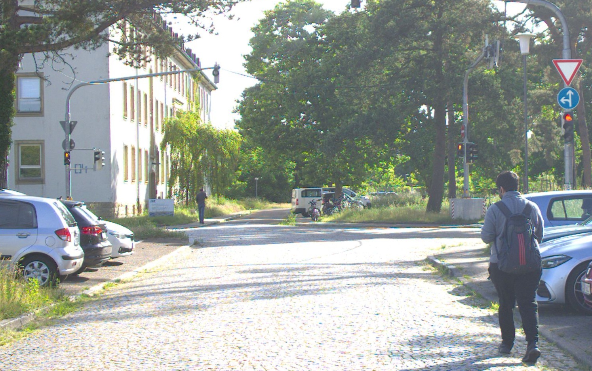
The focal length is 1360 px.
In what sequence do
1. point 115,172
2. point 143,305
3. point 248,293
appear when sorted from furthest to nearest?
point 115,172
point 248,293
point 143,305

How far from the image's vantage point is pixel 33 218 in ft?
69.7

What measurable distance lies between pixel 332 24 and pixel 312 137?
6869 mm

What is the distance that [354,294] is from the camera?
19642 millimetres

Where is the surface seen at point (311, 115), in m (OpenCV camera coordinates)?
(0.87, -3.90, 76.48)

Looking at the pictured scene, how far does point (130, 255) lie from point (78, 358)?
16.7 meters

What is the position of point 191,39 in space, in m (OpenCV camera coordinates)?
(-3.00, -4.14, 39.02)

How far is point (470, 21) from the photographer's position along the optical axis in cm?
6248

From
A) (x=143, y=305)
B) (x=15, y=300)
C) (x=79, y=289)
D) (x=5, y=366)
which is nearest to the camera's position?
(x=5, y=366)

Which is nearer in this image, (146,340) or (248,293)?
(146,340)

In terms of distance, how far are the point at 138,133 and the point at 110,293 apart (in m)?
54.5

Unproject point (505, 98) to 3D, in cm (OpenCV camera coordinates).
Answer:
(946, -390, 6116)

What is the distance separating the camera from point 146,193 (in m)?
78.2

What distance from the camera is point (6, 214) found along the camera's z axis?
2128cm

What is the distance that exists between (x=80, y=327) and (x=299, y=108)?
6457cm

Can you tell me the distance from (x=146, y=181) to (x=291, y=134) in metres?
8.77

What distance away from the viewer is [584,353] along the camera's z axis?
1286 centimetres

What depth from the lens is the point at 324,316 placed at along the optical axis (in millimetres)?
16017

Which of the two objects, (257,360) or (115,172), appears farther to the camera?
(115,172)

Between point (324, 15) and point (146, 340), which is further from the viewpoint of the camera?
point (324, 15)

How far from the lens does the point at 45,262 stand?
69.3 ft

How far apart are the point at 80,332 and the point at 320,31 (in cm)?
6449

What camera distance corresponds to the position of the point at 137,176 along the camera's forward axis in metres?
74.6
